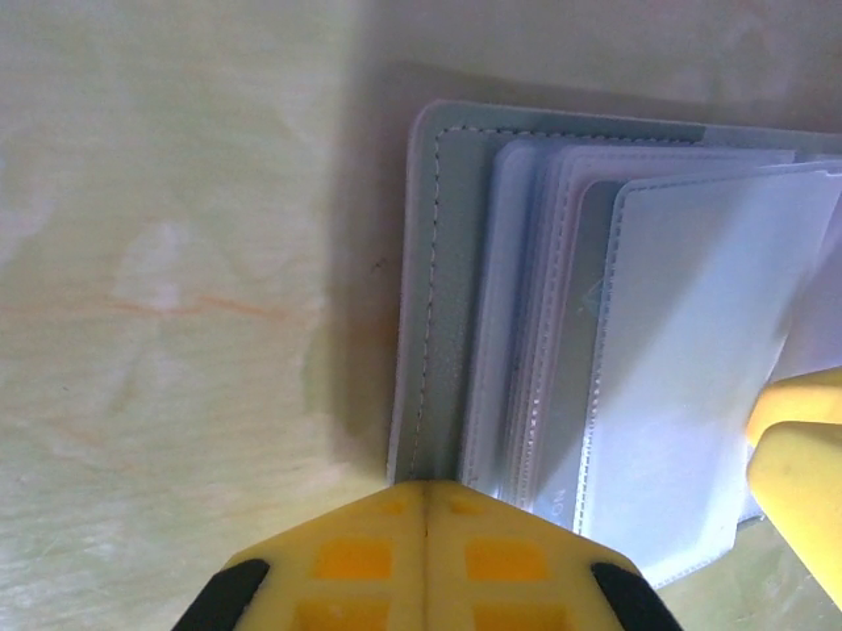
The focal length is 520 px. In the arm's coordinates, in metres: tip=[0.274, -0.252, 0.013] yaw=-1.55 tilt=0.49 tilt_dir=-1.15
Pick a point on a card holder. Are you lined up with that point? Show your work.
Card holder: pixel (526, 303)
Going straight down, the gripper lands at: (425, 474)
Offset right in the image ≈ 0.014 m
Offset up in the image ≈ 0.034 m
Image right, in the arm's axes = (cos(yaw), sin(yaw)) = (cos(-1.55), sin(-1.55)) = (0.021, -1.000)
Image up, in the arm's axes = (-sin(yaw), cos(yaw)) = (1.000, 0.021)
Move = offset right × image right + offset up × image up = 0.014 × (0.021, -1.000) + 0.034 × (1.000, 0.021) = (0.034, -0.013) m
Target = tip + move = (0.274, -0.252) + (0.034, -0.013) = (0.308, -0.265) m
Distance to move = √(0.034² + (-0.013)²) = 0.036 m
Lined up (within 0.02 m)? 0.036 ≥ 0.02, so no
